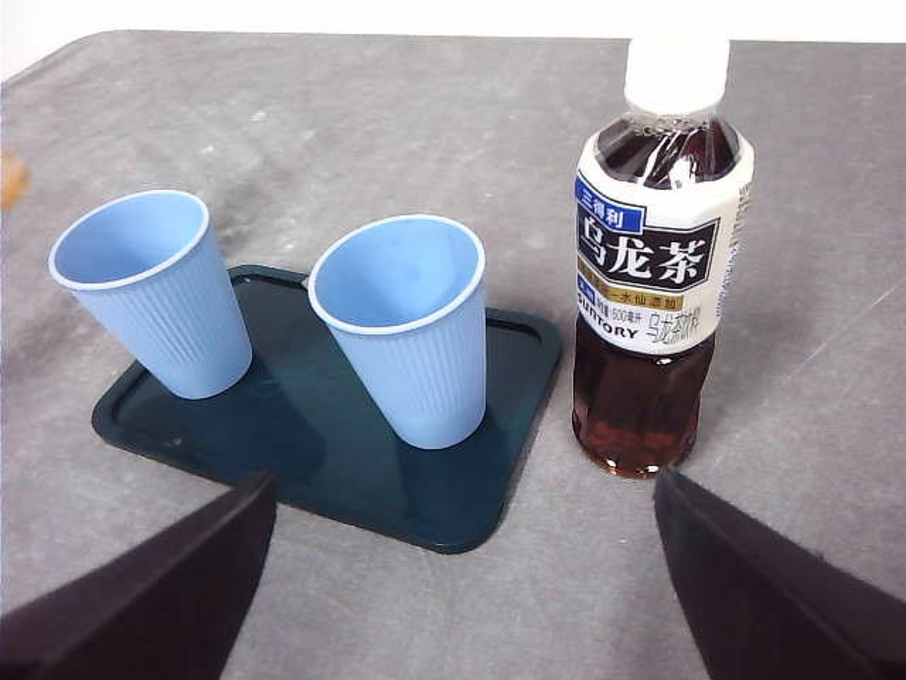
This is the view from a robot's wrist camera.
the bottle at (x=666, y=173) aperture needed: 55 mm.
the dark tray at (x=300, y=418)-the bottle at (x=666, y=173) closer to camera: The bottle.
